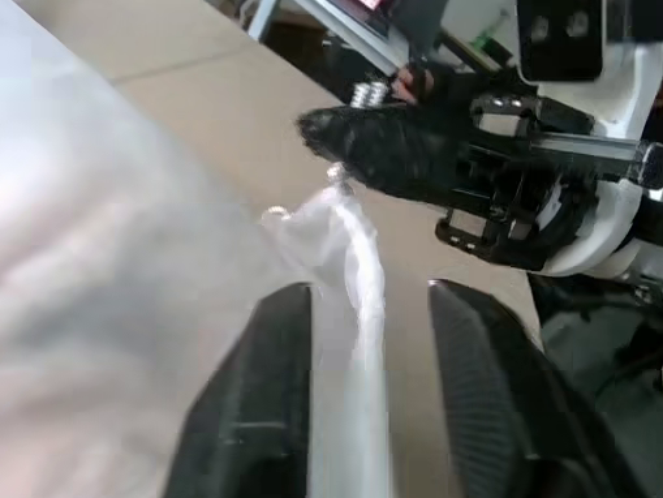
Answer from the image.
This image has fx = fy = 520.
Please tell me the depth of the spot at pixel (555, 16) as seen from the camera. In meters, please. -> about 0.171 meters
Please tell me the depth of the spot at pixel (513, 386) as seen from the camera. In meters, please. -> about 0.066 meters
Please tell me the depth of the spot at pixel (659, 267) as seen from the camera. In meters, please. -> about 0.215 meters
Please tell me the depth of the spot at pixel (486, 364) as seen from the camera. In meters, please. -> about 0.072 meters
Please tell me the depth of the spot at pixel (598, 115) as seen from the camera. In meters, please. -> about 0.180 meters
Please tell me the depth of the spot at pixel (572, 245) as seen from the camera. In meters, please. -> about 0.174 meters
